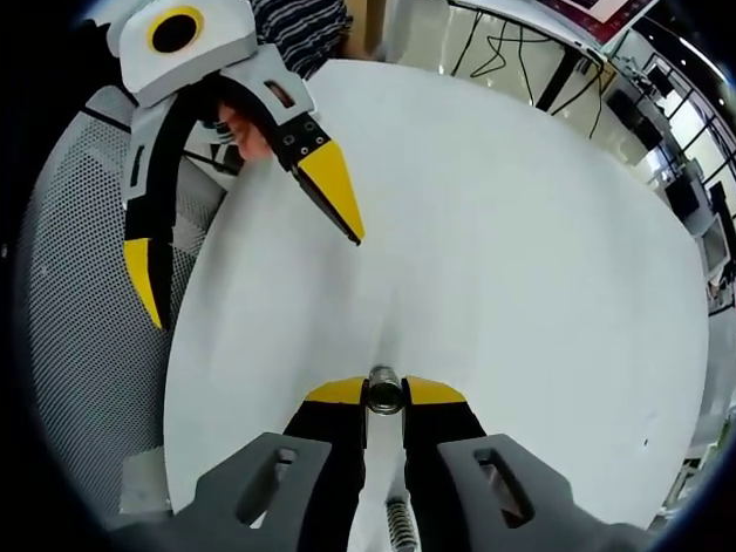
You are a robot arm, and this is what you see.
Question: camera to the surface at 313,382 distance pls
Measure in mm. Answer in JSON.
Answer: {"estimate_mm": 149}

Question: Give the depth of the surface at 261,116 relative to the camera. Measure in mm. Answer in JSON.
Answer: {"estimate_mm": 96}

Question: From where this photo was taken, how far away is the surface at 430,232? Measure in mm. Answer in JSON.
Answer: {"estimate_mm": 182}

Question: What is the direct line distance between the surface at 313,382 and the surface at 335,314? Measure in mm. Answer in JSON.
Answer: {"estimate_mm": 48}

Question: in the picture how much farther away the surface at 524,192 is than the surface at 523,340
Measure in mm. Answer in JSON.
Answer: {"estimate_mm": 41}

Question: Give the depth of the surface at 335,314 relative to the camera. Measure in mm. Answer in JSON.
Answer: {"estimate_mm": 163}

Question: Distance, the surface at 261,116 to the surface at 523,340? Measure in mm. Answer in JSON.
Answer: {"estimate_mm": 220}

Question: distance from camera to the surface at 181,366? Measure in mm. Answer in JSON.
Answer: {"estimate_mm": 149}

